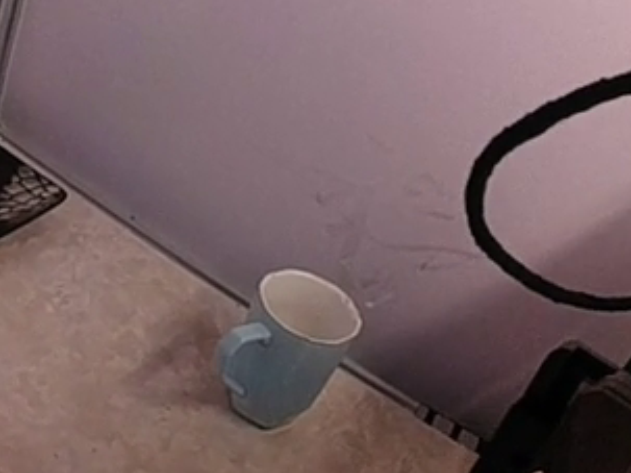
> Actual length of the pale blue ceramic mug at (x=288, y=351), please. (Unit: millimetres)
129 millimetres.
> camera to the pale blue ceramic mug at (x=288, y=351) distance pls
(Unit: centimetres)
52.0 centimetres.
